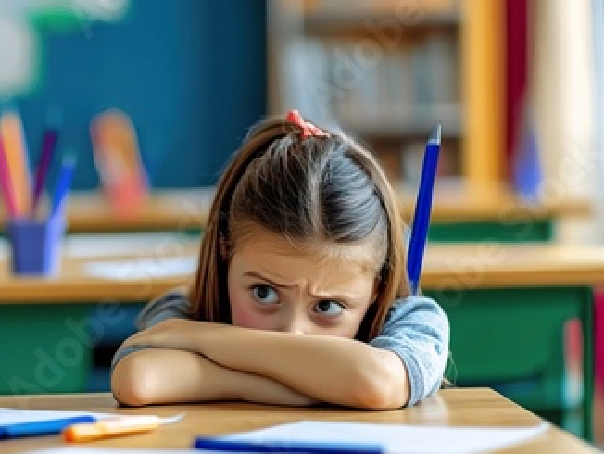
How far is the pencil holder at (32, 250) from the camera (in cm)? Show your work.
Edge pixels: (36, 220), (36, 275)
Physical size across the line of sight ≈ 7.2 cm
Size in the image = 275 − 220 = 55 px
Focal length ≈ 2210 px
Depth = focal length × physical size / size in the image = 2210 × 7.2 / 55 = 289.3 cm
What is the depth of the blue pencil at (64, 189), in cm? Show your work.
Edge pixels: (70, 152), (53, 217)
Physical size across the line of sight ≈ 8.8 cm
Size in the image = √((70 − 53)² + (217 − 152)²) = 67 px
Depth = focal length × physical size / size in the image = 2210 × 8.8 / 67 = 290.3 cm
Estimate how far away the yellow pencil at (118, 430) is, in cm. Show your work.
Edge pixels: (62, 436), (161, 420)
Physical size across the line of sight ≈ 7.1 cm
Size in the image = √((161 − 62)² + (436 − 420)²) = 100 px
Depth = focal length × physical size / size in the image = 2210 × 7.1 / 100 = 156.9 cm
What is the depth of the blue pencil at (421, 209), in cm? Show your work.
Edge pixels: (438, 123), (411, 291)
Physical size across the line of sight ≈ 13.9 cm
Size in the image = √((438 − 411)² + (291 − 123)²) = 170 px
Depth = focal length × physical size / size in the image = 2210 × 13.9 / 170 = 180.7 cm
